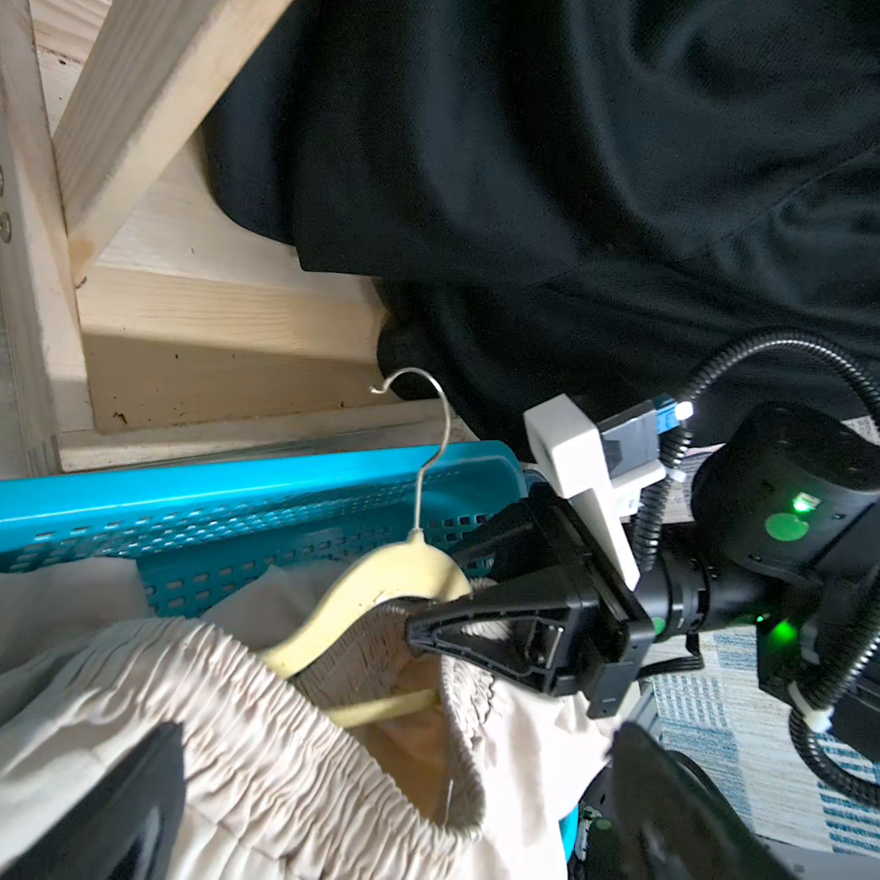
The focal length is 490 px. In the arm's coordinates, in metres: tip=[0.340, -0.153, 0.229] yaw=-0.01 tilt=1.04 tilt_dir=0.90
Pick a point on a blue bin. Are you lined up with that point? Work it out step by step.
Blue bin: at (240, 499)
Spot straight below the gripper: (210, 660)
Offset right in the image ≈ 0.021 m
Offset up in the image ≈ 0.050 m
Image right, in the arm's axes = (cos(yaw), sin(yaw)) = (cos(-0.01), sin(-0.01)) = (1.000, -0.010)
Image up, in the arm's axes = (-sin(yaw), cos(yaw)) = (0.010, 1.000)
Move = offset right × image right + offset up × image up = 0.021 × (1.000, -0.010) + 0.050 × (0.010, 1.000) = (0.022, 0.050) m
Target = tip + move = (0.340, -0.153) + (0.022, 0.050) = (0.362, -0.103) m
Distance to move = √(0.022² + 0.050²) = 0.055 m
Lined up (within 0.02 m)? 0.055 ≥ 0.02, so no
